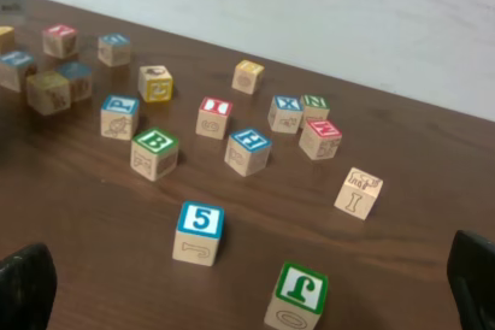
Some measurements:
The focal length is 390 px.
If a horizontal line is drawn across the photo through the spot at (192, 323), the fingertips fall above it.
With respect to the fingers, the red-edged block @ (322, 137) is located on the right.
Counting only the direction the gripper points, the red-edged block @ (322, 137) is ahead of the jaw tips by 11.3 inches.
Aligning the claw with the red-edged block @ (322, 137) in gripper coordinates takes 3.1 inches right and 3.9 inches down.
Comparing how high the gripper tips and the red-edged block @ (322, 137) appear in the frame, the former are lower.
